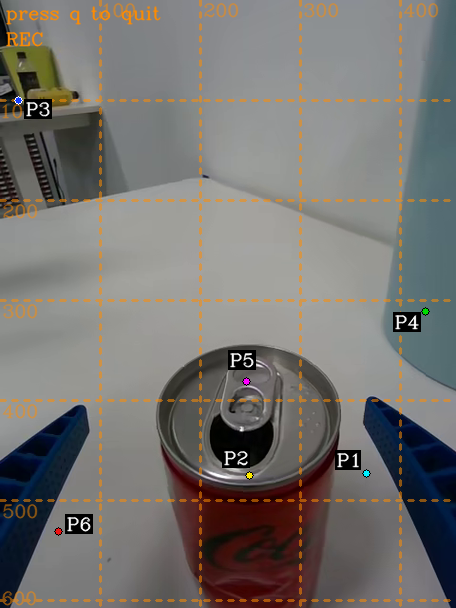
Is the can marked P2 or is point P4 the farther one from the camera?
point P4

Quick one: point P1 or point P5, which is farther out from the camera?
That's point P1.

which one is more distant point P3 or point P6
I'd go with point P3.

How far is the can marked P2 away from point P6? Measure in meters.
Best guess: 0.143 m.

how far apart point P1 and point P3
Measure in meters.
It comes to 2.267 m.

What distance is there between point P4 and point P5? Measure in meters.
~0.174 m

